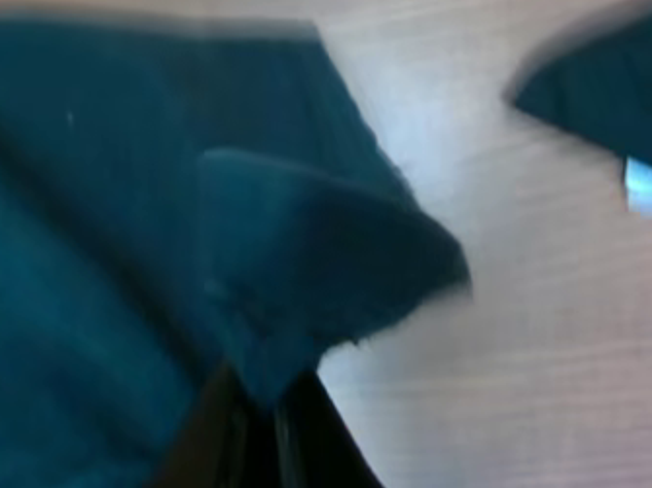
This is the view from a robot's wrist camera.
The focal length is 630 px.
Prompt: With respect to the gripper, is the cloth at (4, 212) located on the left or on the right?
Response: left

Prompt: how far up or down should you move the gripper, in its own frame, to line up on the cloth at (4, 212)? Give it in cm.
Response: down: 10.9 cm

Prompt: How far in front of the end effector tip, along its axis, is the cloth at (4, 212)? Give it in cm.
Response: 24.2 cm

